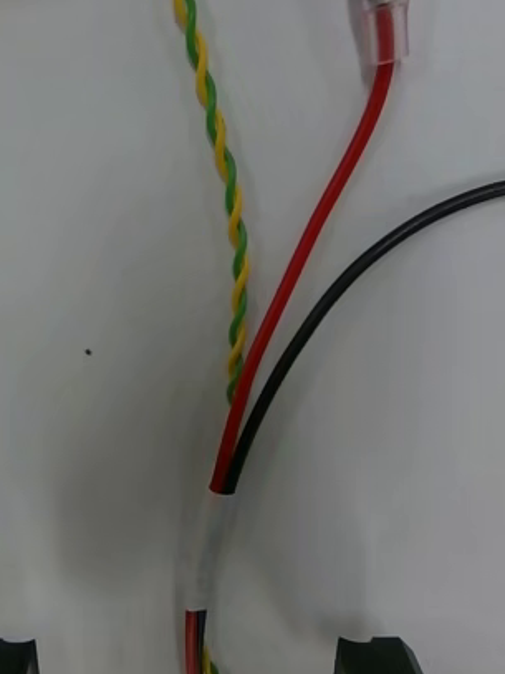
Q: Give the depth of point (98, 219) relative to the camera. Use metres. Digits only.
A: 0.091
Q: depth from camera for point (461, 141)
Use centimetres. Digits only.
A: 8.8
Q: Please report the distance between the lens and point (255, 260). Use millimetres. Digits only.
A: 93
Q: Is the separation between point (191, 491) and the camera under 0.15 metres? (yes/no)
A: Yes
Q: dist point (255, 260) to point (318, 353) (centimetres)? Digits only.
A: 1.7
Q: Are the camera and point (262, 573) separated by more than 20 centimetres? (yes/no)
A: No
